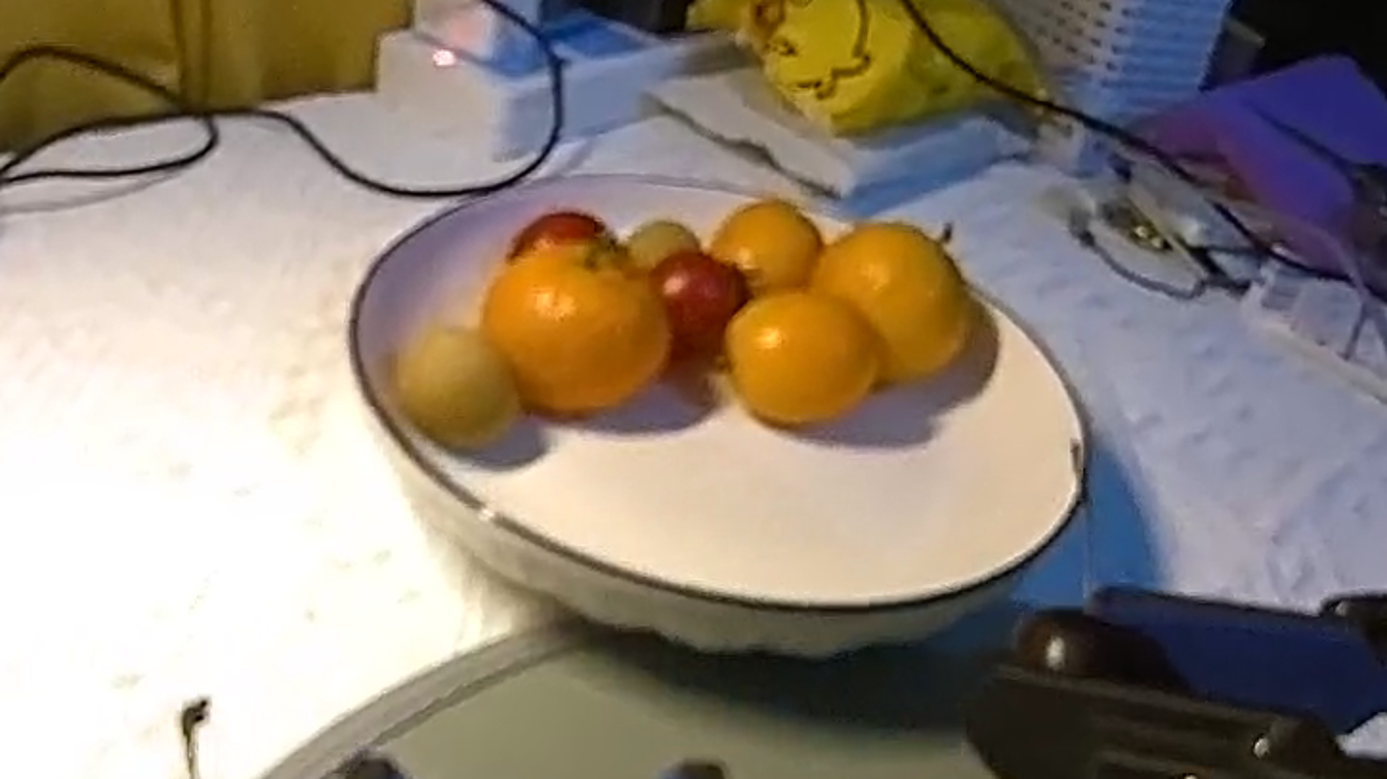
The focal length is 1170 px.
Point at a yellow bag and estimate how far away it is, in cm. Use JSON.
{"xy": [845, 56], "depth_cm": 39.3}
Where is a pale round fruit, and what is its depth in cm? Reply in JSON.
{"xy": [453, 384], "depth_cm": 25.5}
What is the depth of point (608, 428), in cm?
28.0
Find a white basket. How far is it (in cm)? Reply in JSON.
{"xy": [1122, 4], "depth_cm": 43.9}
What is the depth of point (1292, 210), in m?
0.392
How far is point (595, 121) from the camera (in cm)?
41.9
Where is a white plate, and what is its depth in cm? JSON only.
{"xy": [686, 522], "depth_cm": 25.9}
